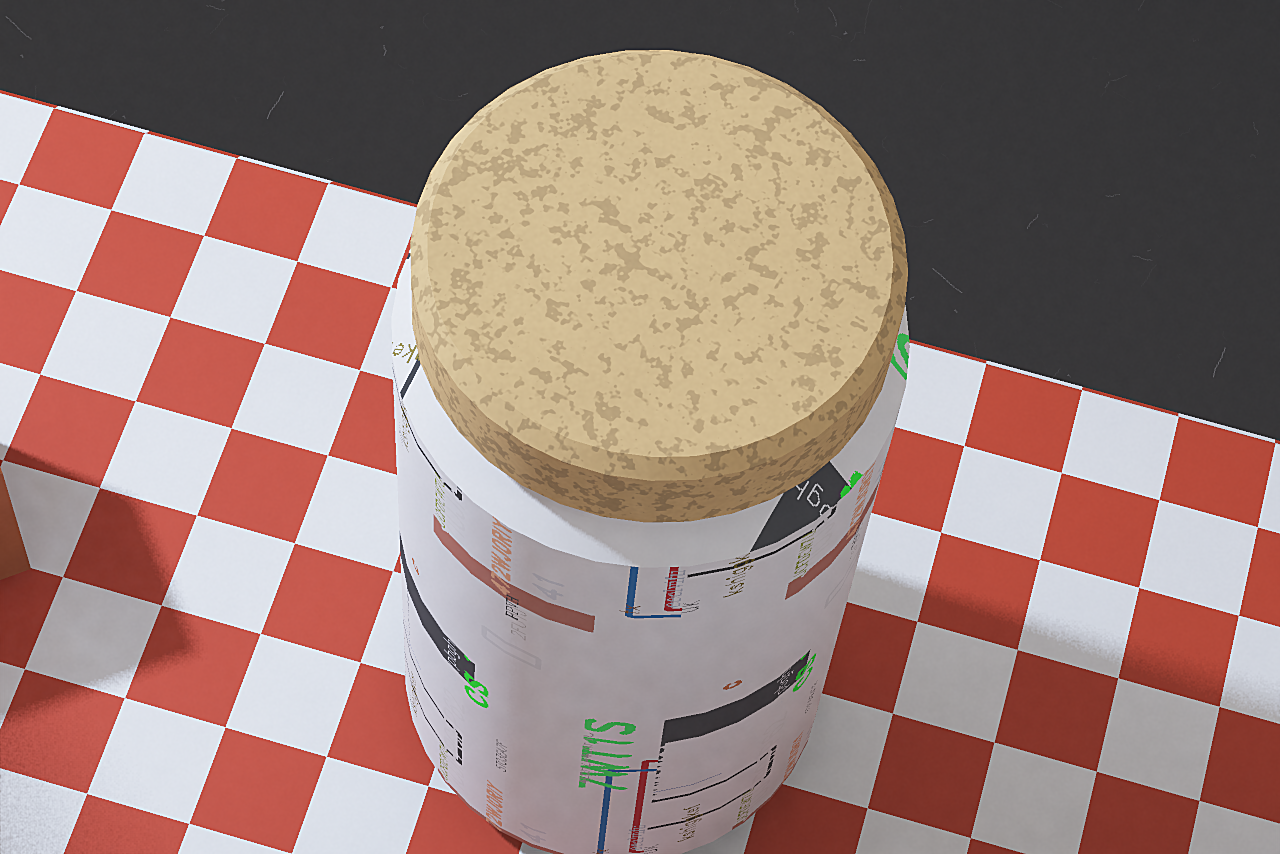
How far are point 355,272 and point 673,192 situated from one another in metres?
0.153

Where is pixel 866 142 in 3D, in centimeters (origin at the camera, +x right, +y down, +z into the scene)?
(11.6, -14.6, 157.1)

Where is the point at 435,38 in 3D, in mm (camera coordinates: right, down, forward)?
(-106, -201, 1587)

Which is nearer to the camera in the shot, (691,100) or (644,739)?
(691,100)

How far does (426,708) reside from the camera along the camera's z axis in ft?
1.461

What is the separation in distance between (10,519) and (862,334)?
6.40 inches

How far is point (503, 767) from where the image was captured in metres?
0.433

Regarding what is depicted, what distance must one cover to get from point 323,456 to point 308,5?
3.709 ft

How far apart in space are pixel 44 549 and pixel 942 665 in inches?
5.57

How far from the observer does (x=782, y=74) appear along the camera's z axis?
5.210ft

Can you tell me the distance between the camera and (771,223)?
0.361 m

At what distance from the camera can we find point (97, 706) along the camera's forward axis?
0.469 meters

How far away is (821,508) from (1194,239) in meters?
1.221

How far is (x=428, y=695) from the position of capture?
0.439 metres

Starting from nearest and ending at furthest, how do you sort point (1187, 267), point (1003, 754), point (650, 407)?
point (650, 407), point (1003, 754), point (1187, 267)

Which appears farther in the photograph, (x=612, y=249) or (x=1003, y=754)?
(x=1003, y=754)

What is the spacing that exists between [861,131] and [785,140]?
1.217m

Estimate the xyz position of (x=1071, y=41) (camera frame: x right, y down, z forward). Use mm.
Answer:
(226, -202, 1607)

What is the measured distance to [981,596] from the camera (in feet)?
1.592

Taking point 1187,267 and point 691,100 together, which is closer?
point 691,100

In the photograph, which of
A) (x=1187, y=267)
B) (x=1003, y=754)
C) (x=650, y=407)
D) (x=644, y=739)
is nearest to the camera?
(x=650, y=407)

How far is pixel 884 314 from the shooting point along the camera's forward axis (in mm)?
357

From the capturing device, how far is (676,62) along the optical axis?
37.1cm
